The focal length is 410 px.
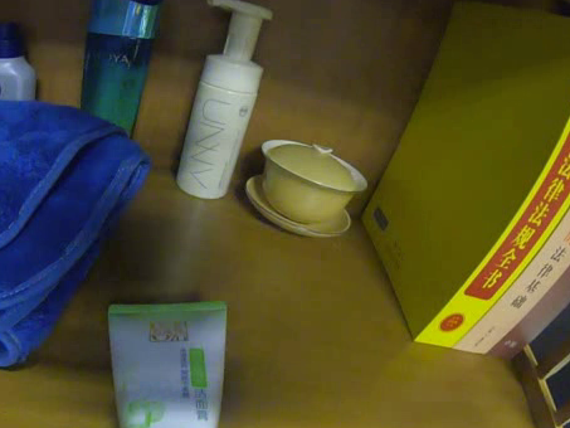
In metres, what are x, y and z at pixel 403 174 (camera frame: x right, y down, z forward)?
(0.116, -0.047, 0.390)

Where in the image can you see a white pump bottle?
(224, 103)

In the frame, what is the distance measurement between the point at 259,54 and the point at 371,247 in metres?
0.236

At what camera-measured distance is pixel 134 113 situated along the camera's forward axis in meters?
0.380

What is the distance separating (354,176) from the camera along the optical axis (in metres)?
0.390

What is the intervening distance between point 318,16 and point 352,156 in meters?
0.170

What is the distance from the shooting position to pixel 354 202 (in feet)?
1.473

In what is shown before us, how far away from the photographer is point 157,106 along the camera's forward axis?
399mm

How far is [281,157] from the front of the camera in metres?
0.379

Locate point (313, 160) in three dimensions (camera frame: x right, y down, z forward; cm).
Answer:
(2.9, -5.8, 39.1)

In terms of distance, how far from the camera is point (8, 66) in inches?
12.02

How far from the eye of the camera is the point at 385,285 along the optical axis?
0.349 m

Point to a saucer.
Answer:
(296, 220)

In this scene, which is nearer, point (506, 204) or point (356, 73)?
point (506, 204)

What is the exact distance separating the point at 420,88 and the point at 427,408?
1.076ft

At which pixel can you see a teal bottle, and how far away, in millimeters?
(116,57), 331 millimeters

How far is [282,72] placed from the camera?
0.385 meters

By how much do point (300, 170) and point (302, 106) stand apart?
87 mm

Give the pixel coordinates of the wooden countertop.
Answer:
(335, 385)

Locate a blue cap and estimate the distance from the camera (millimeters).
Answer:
(1, 39), 294 millimeters

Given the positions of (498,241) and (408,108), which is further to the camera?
(408,108)
